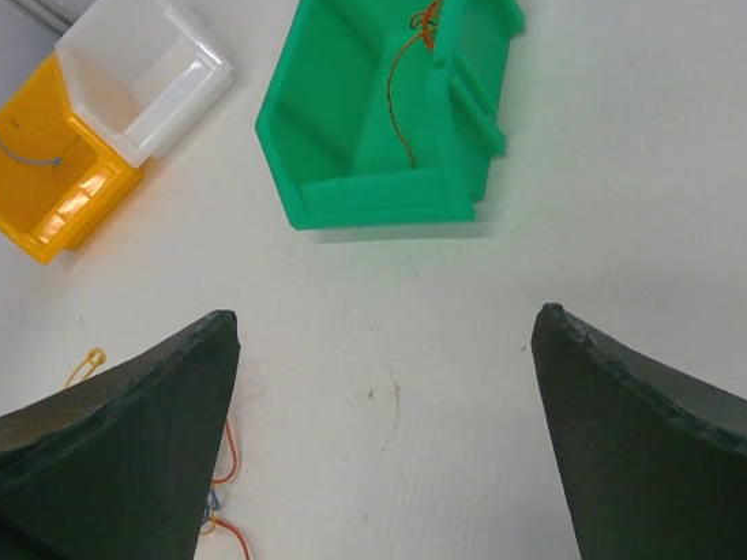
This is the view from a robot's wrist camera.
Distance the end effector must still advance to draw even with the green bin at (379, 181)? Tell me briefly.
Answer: Roughly 14.7 cm.
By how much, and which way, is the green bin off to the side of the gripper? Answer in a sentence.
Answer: That's 0.5 cm left.
